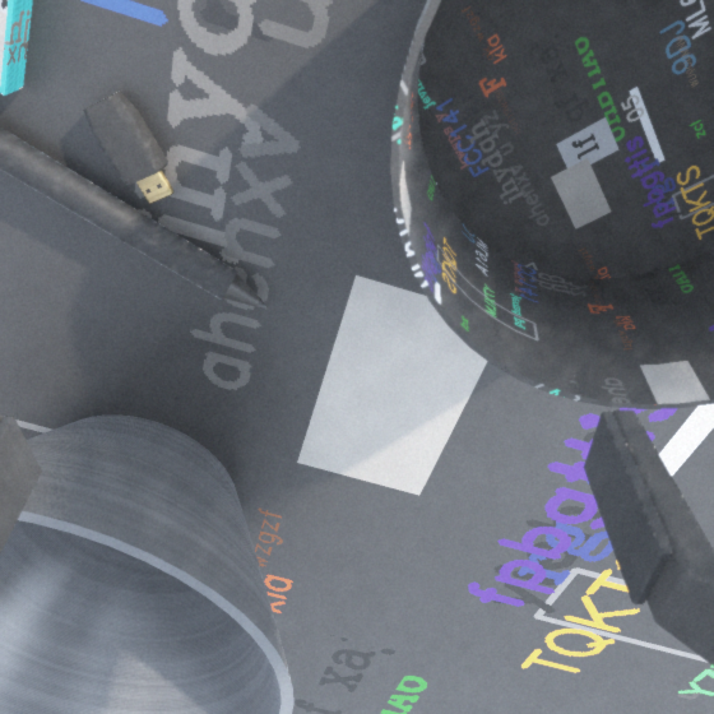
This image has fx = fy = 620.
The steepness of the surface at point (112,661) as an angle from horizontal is 64°.
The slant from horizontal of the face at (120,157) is 1°.
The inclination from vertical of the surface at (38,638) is 26°.
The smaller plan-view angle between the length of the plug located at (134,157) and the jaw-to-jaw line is 67°.
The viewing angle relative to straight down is 36°.
